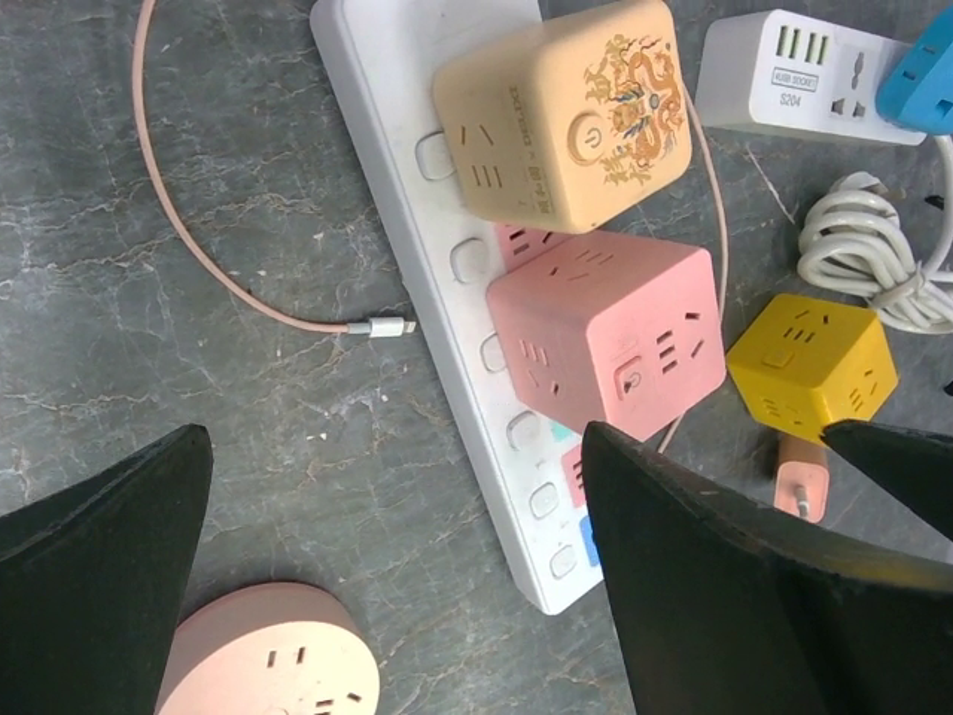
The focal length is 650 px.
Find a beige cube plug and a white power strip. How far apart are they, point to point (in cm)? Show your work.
Beige cube plug: at (560, 103), depth ≈ 17.9 cm
White power strip: at (389, 40), depth ≈ 21.2 cm
Difference across the image ≈ 5.9 cm
Depth difference = 21.2 - 17.9 = 3.3 cm
Straight-line distance = √(difference across the image² + depth difference²) = √(5.9² + 3.3²) = 6.8 cm
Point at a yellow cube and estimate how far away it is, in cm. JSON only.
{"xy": [810, 356], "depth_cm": 34.7}
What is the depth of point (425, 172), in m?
0.229
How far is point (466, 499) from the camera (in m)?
0.323
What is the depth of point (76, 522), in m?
0.091
